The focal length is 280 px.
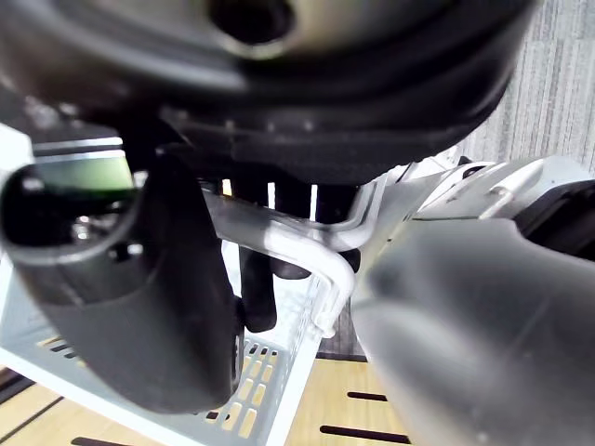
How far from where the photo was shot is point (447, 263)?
111 millimetres

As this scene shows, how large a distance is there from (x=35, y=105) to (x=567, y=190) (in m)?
0.156

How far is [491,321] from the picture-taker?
0.283 ft

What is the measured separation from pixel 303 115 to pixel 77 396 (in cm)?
29.9

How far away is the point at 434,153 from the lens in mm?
61

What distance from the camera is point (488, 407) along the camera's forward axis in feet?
0.253

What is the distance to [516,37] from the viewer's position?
46 millimetres

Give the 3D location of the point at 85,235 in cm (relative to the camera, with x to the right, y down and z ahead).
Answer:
(-3.4, 0.1, 4.4)

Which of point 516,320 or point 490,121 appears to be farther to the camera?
point 490,121

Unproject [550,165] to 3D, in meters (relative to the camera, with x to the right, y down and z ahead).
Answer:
(0.108, -0.027, 0.121)

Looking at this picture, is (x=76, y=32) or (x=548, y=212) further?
(x=548, y=212)

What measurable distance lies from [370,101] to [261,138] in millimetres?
20

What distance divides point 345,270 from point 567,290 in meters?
0.063

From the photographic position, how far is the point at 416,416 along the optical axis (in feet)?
0.312

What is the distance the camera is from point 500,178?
133mm

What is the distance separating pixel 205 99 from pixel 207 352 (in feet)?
0.175

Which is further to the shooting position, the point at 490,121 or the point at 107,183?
the point at 490,121

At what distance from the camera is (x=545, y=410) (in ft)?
0.222

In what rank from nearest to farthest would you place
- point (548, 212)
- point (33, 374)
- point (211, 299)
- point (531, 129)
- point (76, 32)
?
1. point (76, 32)
2. point (211, 299)
3. point (548, 212)
4. point (33, 374)
5. point (531, 129)

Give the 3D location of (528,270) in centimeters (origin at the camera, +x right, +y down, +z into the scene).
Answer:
(7.2, 1.4, 8.9)

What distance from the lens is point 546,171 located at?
12.0 cm

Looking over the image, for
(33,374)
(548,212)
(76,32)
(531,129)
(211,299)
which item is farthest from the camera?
(531,129)

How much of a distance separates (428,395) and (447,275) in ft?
0.139
